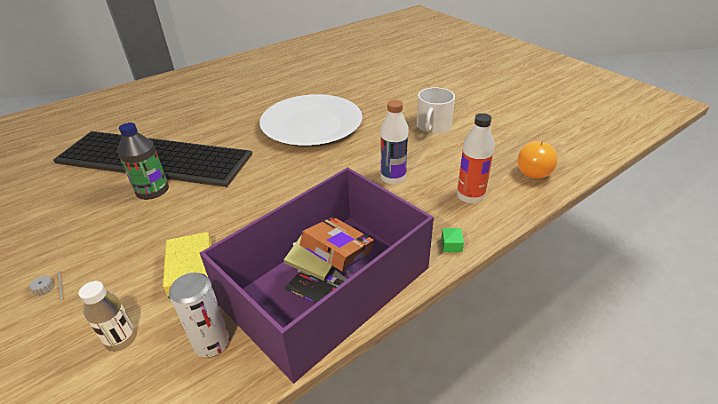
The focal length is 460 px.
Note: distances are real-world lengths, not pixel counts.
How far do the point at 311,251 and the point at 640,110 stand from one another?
102.5cm

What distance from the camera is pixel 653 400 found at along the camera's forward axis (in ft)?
4.312

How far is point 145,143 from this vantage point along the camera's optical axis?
92.2cm

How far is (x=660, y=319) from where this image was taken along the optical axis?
152.7cm

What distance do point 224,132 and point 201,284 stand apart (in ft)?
2.115

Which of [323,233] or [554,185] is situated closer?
[323,233]

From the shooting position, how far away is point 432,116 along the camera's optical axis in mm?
1123

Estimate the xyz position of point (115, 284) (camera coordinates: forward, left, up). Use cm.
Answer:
(79.9, 41.5, -14.1)

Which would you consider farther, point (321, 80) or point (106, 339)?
point (321, 80)

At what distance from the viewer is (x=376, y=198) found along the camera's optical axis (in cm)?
81.2

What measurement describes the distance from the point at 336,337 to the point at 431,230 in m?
0.226

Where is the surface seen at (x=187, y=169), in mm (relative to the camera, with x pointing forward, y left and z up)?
(1030, 381, 73)

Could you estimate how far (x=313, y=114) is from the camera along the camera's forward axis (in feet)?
4.043

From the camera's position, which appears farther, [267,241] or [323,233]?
[267,241]

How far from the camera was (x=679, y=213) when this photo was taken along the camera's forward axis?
1932 mm

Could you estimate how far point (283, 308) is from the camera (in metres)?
0.745

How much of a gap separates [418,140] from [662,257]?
4.100ft

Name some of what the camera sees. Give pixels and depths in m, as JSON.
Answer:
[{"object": "mug", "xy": [433, 113], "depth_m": 1.116}, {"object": "box", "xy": [336, 242], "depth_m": 0.706}, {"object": "keyboard", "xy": [171, 155], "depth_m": 1.075}, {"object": "bottle", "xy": [141, 163], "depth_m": 0.924}]
